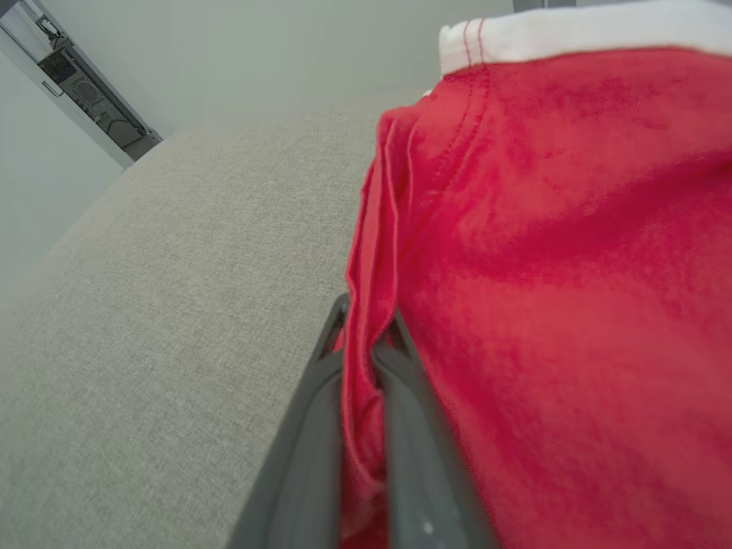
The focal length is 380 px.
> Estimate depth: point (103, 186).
About 0.808m.
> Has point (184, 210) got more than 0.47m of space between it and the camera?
No.
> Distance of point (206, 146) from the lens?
About 0.397m.
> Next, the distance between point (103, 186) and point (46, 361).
About 0.694m.
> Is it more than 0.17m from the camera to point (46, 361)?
Yes.
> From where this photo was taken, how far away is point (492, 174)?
About 0.126m.
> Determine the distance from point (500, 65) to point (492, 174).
About 0.035m.
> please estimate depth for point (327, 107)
About 0.347m.
